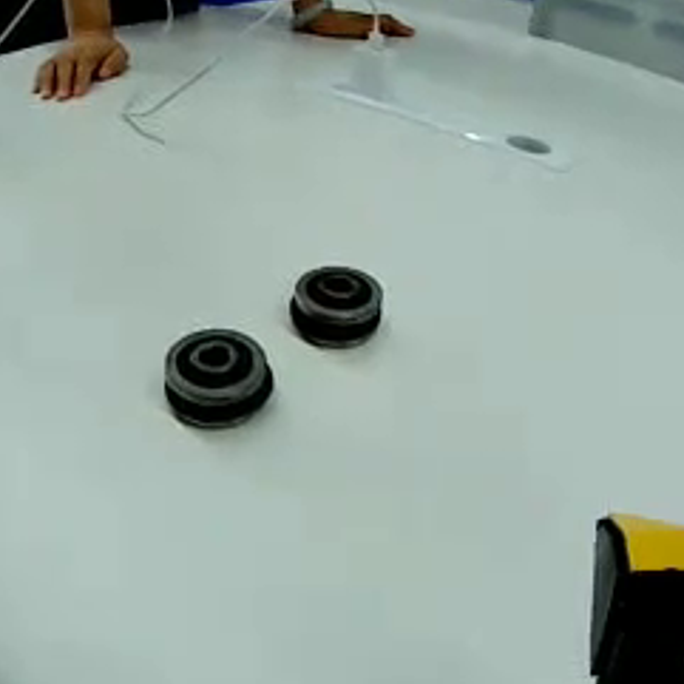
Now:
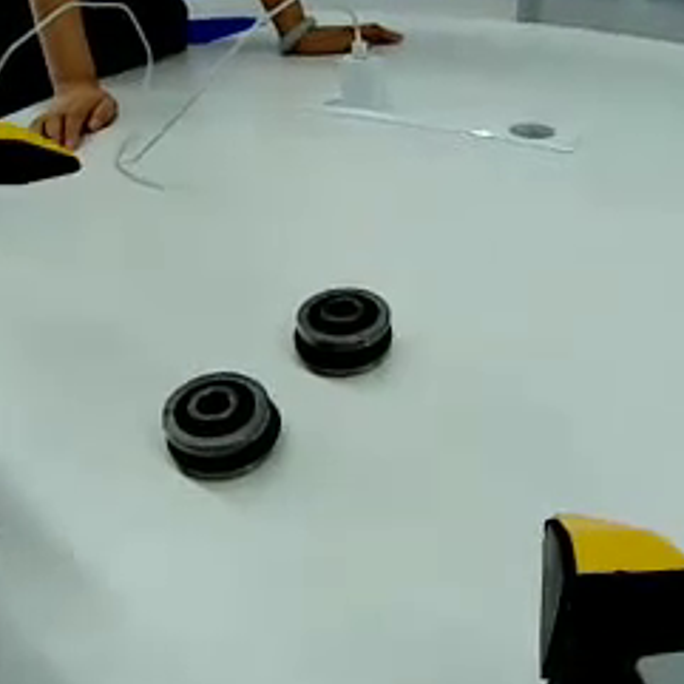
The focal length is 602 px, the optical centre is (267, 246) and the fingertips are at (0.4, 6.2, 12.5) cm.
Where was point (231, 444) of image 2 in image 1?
[227, 396]
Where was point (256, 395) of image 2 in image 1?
[254, 354]
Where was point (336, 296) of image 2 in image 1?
[333, 273]
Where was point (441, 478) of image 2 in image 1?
[419, 454]
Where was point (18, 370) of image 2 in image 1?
[14, 306]
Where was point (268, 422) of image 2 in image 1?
[263, 381]
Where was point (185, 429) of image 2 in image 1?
[185, 377]
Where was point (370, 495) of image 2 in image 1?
[352, 462]
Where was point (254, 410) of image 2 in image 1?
[251, 367]
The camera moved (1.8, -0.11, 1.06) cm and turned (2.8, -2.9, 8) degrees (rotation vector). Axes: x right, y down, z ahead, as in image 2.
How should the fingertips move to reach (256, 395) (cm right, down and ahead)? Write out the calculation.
Same point in image 1: (254, 354)
Lens distortion: small
Without the rotation = (254, 354) rotated by (-2.8, 2.9, -8) degrees = (302, 383)
Shift in x = 302 - 256 = 46 px
Pixels from centre = 302 - 267 = 35 px
Depth = (focal length * move right - pixels from centre * move ahead) / shift = (602 * 1.8 - 35 * 1.06) / 46 = (1083.6 - 37.1) / 46 = 1046.5 / 46 = 22.8 cm
Right of the camera = (x - centre x) * depth / focal length = (256 - 267) * 22.8 / 602 = -0.4 cm
Down from the camera = (y - centre y) * depth / focal length = (395 - 246) * 22.8 / 602 = 5.6 cm
Offset = (right, down, depth) - fingertips = (-0.4, 5.6, 22.8) - (0.4, 6.2, 12.5) = (-0.8, -0.6, 10.3) cm
Between the fingers? no
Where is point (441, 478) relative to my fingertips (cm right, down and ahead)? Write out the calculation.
Same point in image 1: (419, 454)
Lens distortion: large, but it has little effect on this depth
Without the rotation = (419, 454) rotated by (-2.8, 2.9, -8) degrees = (485, 465)
Shift in x = 485 - 441 = 44 px
Pixels from centre = 485 - 267 = 218 px
Depth = (focal length * move right - pixels from centre * move ahead) / shift = (602 * 1.8 - 218 * 1.06) / 44 = (1083.6 - 231.08) / 44 = 852.52 / 44 = 19.4 cm
Right of the camera ≈ 6.1 cm
Down from the camera ≈ 8.1 cm
Offset = (right, down, depth) - fingertips = (6.1, 8.1, 19.4) - (0.4, 6.2, 12.5) = (5.7, 1.9, 6.9) cm
Between the fingers? no
